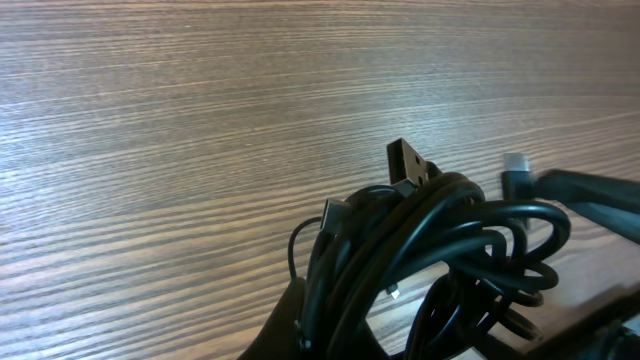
Give the depth of the spot at pixel (490,73) relative to the camera. No need to be exact. Tell me briefly.
Answer:
296mm, roughly.
How long would a straight line from the spot at pixel (345,71) to the spot at pixel (259,197) be? No need to be exact. Answer in a sentence.
Answer:
They're about 113mm apart.
Of the spot at pixel (280,242) and the spot at pixel (385,236), which lies nearer to the camera? Tell me briefly.
Answer:
the spot at pixel (385,236)
Please report the distance between the lens and the spot at pixel (345,71). No need to be exact. Tell me briefly.
Answer:
About 243mm.
Estimate the camera's range to the spot at pixel (373,325). No need to be exact. Tell me briefly.
Answer:
266mm or so.
Please identify which of the spot at pixel (414,77) and the spot at pixel (259,197) is nearest the camera. Answer in a sentence.
Answer:
That would be the spot at pixel (259,197).
